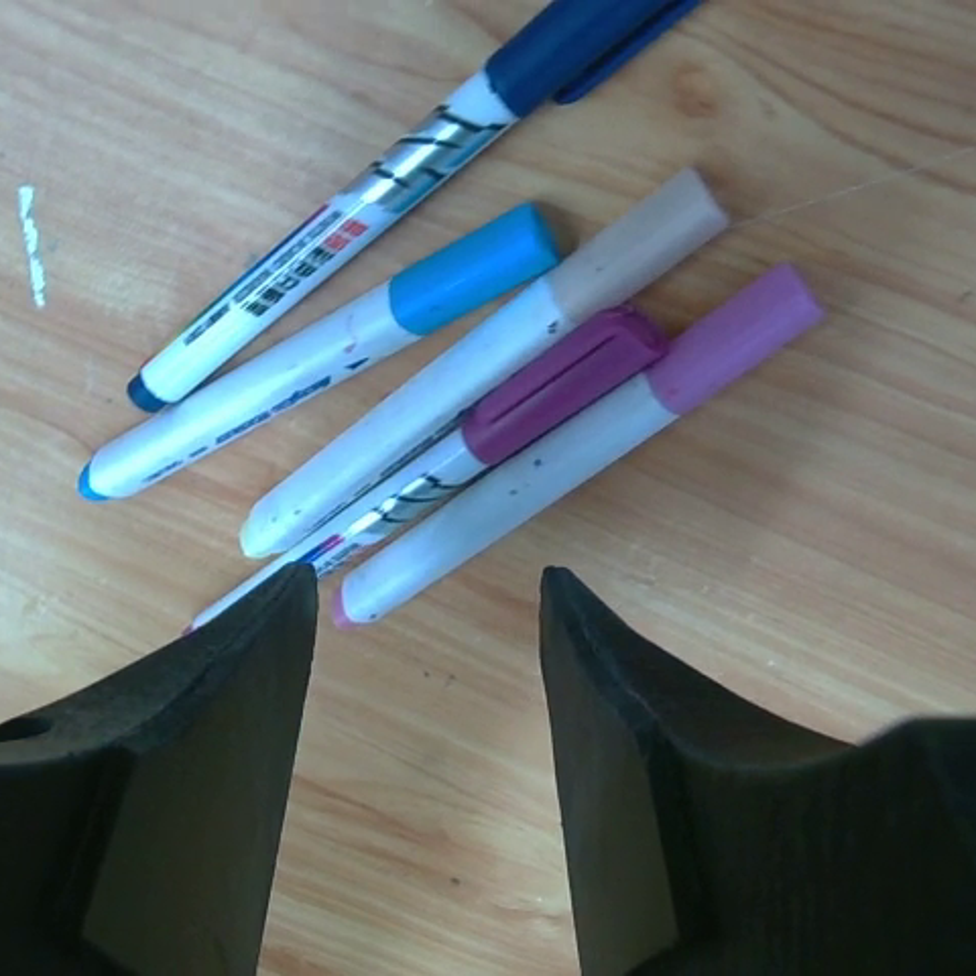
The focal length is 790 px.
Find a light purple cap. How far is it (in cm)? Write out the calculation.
Position in the image: (735, 336)
Edge pixels: (655, 395), (806, 287)
Size in the image = √((806 - 655)² + (395 - 287)²) = 186 px
Real size ≈ 3.0 cm
Distance = focal length × real size / size in the image = 790 × 3.0 / 186 = 12.7 cm
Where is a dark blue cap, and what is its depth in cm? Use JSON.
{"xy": [578, 41], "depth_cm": 12.0}
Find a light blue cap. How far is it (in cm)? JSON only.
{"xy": [470, 267], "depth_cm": 14.0}
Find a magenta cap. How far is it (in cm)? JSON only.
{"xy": [566, 379], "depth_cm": 14.6}
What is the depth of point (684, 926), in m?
0.06
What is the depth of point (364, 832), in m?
0.24
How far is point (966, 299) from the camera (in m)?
0.14
